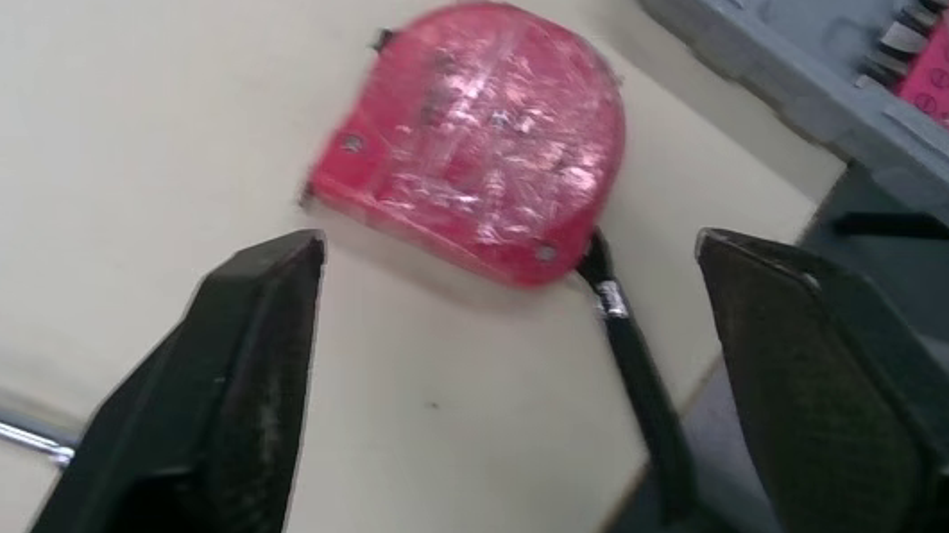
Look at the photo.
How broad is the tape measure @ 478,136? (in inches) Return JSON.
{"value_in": 2.2}
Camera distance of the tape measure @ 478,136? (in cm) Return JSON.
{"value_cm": 14.4}
